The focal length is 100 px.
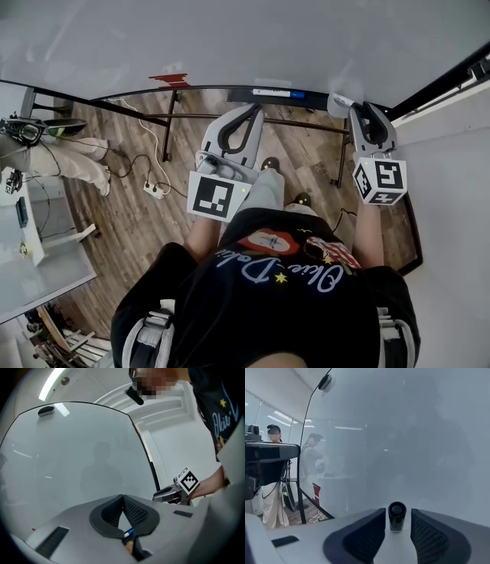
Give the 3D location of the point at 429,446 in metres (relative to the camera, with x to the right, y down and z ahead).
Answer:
(0.093, -0.030, 0.134)

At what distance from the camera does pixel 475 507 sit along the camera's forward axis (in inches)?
3.25

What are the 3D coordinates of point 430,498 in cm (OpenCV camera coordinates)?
(9.3, 5.3, 13.3)

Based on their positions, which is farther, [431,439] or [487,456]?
[431,439]

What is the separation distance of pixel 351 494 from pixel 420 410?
26.0cm

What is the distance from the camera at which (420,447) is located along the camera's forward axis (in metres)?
0.145

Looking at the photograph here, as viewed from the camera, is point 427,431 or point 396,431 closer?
point 427,431

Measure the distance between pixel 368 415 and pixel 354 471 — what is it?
14.6cm

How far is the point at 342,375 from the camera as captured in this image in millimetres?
410

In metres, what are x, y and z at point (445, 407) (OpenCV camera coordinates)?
(0.115, -0.093, 0.112)

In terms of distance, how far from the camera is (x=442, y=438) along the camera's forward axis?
0.118 m

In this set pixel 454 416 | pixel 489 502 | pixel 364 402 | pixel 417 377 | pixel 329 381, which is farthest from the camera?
pixel 329 381

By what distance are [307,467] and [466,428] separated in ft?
2.560

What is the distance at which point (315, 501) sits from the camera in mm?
535

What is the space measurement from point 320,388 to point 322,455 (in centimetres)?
48.9

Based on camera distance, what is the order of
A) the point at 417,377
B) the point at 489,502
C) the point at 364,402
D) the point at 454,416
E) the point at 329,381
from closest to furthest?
the point at 489,502 < the point at 454,416 < the point at 417,377 < the point at 364,402 < the point at 329,381

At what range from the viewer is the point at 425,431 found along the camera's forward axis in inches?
5.42

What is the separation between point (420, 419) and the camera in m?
0.144

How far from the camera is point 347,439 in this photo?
306 millimetres

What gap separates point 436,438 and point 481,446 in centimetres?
6.7

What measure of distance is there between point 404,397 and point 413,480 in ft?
0.529

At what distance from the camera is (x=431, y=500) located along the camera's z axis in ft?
0.432

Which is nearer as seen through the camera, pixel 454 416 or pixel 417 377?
pixel 454 416
